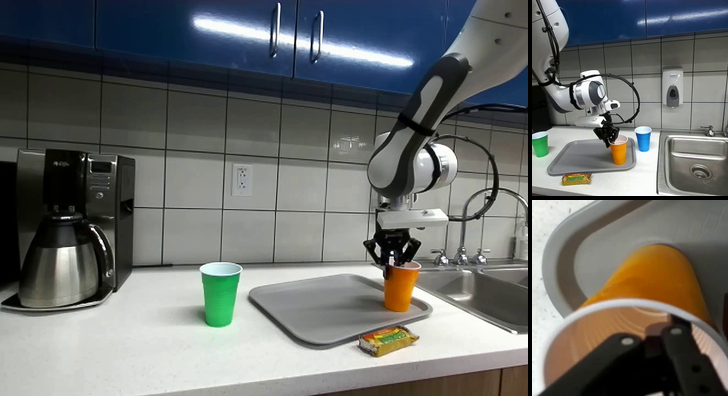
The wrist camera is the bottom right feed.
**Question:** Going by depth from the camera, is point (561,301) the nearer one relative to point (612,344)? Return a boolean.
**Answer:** false

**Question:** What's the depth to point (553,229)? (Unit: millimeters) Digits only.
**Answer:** 255

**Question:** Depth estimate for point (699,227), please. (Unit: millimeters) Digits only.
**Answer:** 236

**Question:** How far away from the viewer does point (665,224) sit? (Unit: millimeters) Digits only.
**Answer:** 238

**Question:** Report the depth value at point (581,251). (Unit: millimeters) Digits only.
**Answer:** 255

